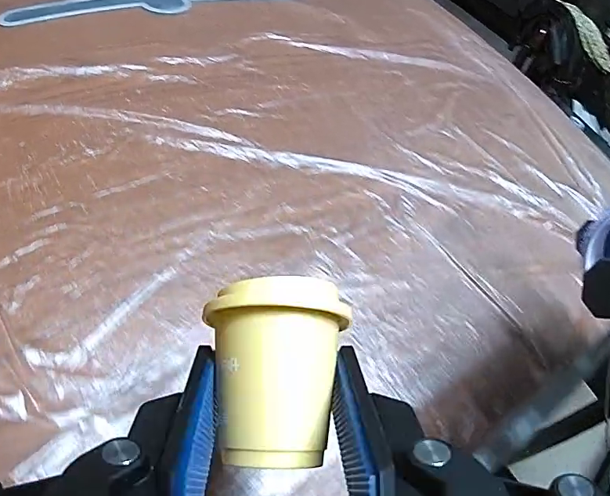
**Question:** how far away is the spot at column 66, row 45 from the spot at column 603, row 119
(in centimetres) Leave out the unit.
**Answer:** 222.2

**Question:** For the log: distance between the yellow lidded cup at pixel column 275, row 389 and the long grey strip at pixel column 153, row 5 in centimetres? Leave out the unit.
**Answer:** 34.8

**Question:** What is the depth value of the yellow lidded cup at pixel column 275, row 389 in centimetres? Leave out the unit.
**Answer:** 9.7

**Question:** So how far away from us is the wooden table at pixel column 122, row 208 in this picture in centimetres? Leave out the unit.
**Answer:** 21.2

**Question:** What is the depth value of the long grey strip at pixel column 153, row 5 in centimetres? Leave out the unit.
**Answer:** 33.8

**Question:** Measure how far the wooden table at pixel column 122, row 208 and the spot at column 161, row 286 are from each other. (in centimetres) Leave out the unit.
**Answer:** 4.6

